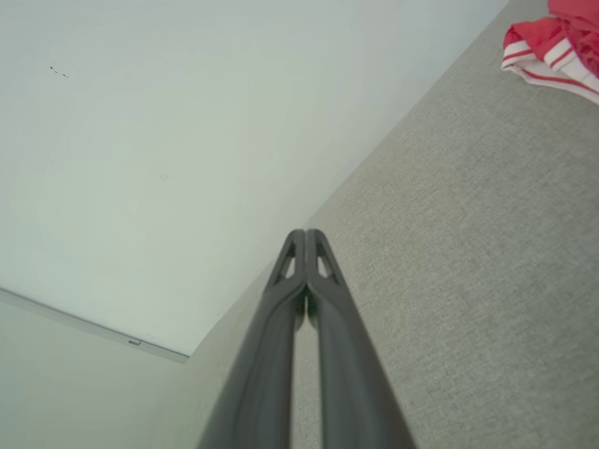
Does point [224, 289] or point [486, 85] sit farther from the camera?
point [224, 289]
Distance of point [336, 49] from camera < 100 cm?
Yep.
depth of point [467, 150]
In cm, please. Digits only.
24.8
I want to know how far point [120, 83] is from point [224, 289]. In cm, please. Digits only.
56.7
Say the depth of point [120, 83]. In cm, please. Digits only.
56.6
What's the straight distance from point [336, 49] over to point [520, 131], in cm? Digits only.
40.4
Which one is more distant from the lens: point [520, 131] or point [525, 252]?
point [520, 131]
